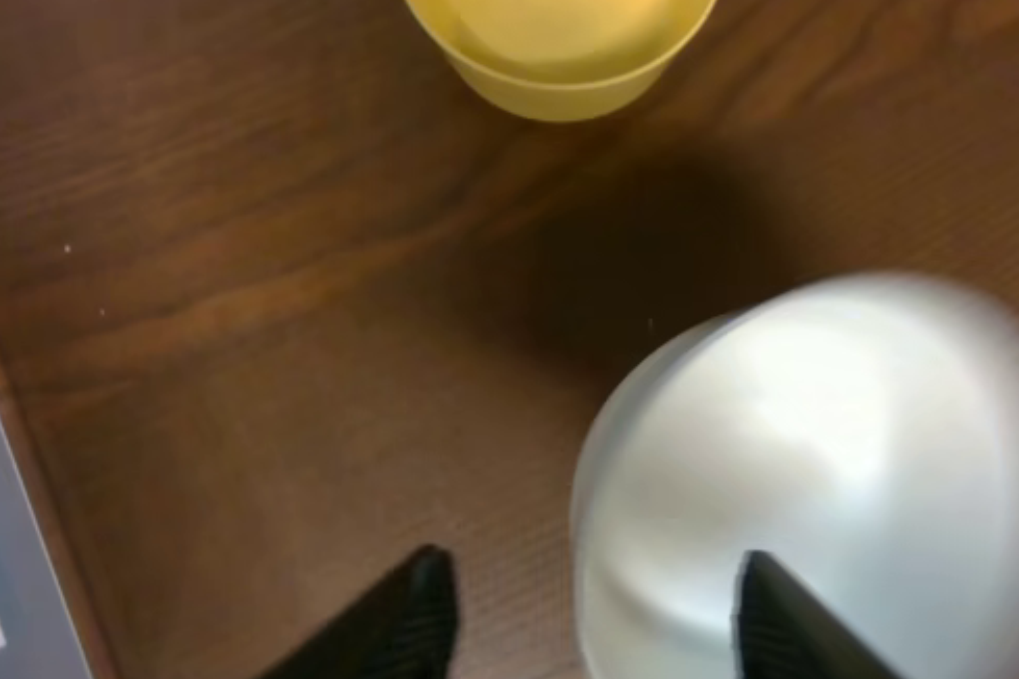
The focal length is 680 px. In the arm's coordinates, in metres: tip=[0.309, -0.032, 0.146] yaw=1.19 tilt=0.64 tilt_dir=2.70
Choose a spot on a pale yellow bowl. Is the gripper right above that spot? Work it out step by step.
Pale yellow bowl: pixel (544, 101)
Where the gripper would land: (570, 542)
Offset right in the image ~ -0.011 m
Offset up in the image ~ 0.152 m
Image right, in the arm's axes = (cos(yaw), sin(yaw)) = (cos(1.19), sin(1.19)) = (0.372, 0.928)
Image up, in the arm's axes = (-sin(yaw), cos(yaw)) = (-0.928, 0.372)
Move = offset right * image right + offset up * image up = -0.011 * (0.372, 0.928) + 0.152 * (-0.928, 0.372) = (-0.145, 0.046) m
New position = tip + move = (0.309, -0.032) + (-0.145, 0.046) = (0.164, 0.014) m
Distance to move = sqrt((-0.145)**2 + 0.046**2) = 0.152 m
Lined up (within 0.02 m)? 0.152 >= 0.02, so no
